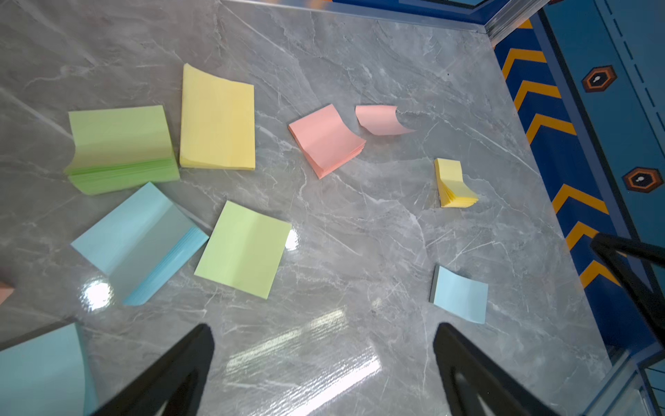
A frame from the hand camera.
- Suppose the thin pink paper page near 324,137 is pushed on its left side, camera view. Does it slide toward the blue page near 458,295?
- Yes
- Someone sharing the camera's viewpoint is told to glance toward the blue page near 458,295. With 12 o'clock straight ahead, should they glance nearer 9 o'clock or 3 o'clock?
- 3 o'clock
